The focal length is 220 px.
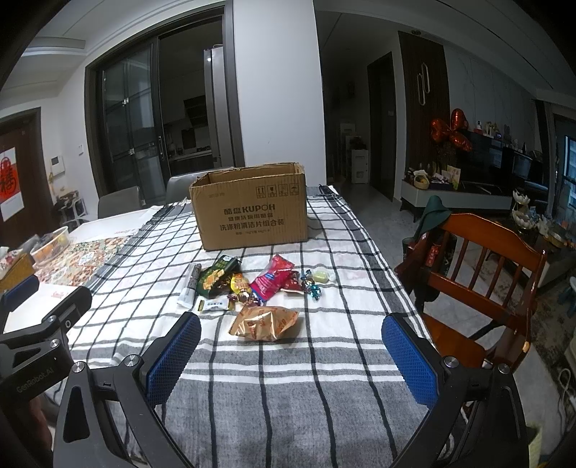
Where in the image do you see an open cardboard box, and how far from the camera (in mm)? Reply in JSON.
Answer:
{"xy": [250, 212], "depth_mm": 436}

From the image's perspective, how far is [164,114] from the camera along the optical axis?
2.922 meters

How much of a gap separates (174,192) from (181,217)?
0.299 m

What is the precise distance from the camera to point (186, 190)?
90.7 cm

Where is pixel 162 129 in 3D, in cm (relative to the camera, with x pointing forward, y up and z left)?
(141.8, 97.7, 106.2)

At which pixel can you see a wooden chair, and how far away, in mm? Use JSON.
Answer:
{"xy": [467, 289], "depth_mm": 419}

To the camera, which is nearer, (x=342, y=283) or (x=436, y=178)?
(x=342, y=283)

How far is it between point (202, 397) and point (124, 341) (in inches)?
6.90

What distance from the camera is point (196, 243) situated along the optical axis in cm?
51.6

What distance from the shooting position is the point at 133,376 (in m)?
0.052

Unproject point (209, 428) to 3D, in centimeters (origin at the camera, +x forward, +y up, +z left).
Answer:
(16.0, -18.6, 8.5)

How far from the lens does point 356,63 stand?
8.617 feet

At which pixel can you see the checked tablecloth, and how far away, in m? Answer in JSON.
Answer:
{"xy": [324, 360], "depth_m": 0.236}

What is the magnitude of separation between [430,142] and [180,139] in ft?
12.909

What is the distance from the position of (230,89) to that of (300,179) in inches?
54.07

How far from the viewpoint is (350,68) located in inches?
110.19

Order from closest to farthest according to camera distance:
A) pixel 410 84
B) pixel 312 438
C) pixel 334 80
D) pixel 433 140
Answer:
1. pixel 312 438
2. pixel 410 84
3. pixel 433 140
4. pixel 334 80

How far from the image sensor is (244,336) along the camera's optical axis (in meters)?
0.257

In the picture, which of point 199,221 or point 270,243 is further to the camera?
point 270,243

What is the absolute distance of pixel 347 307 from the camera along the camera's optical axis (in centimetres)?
30.8

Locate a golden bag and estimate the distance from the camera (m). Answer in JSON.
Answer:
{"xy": [265, 322], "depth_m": 0.259}
